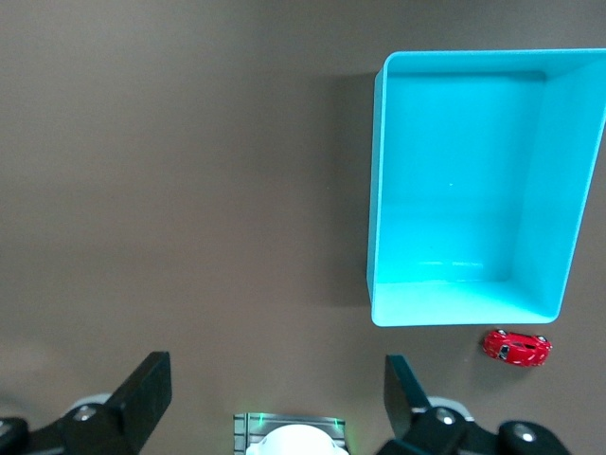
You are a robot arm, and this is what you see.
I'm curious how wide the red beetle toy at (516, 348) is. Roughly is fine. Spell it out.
forty-eight millimetres
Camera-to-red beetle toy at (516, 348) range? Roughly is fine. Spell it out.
five hundred sixty-one millimetres
